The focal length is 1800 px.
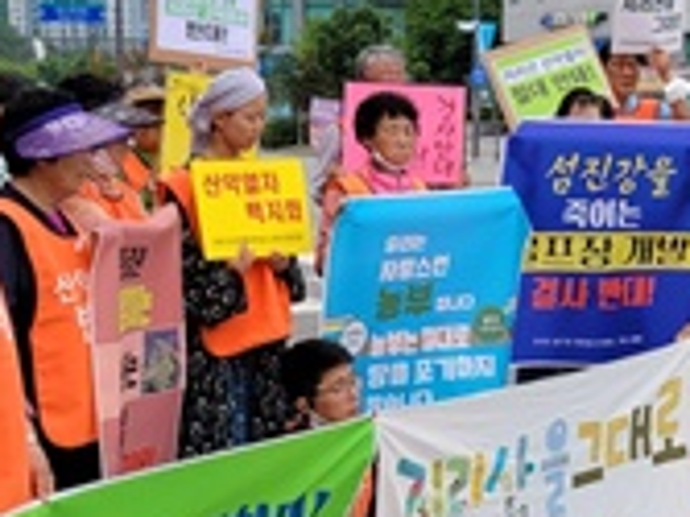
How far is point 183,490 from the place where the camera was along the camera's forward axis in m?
3.97

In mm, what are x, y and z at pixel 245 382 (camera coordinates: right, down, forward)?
(-331, 420, 6136)

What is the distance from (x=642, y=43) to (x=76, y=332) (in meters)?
10.2

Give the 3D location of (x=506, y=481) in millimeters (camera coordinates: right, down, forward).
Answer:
(541, 748, 5987)

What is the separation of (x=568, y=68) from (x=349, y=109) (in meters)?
1.93

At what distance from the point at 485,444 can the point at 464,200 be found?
1.45 metres

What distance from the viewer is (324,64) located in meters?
76.1

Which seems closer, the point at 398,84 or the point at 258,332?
the point at 258,332

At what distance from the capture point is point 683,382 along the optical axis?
6734 millimetres

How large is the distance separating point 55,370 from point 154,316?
974 millimetres

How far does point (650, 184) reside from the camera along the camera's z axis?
25.8 feet

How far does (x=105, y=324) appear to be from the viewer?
5.23 metres

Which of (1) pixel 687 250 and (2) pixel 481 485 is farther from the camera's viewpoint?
(1) pixel 687 250

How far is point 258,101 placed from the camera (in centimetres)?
630

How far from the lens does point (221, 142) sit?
6.26 metres

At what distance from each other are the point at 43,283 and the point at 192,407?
5.49 ft

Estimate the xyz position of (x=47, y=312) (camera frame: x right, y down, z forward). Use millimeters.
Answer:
(-716, 132, 4454)

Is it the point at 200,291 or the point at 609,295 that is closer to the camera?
the point at 200,291

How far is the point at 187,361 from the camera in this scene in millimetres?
6011

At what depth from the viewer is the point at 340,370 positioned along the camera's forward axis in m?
6.05

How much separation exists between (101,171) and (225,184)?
0.47 m
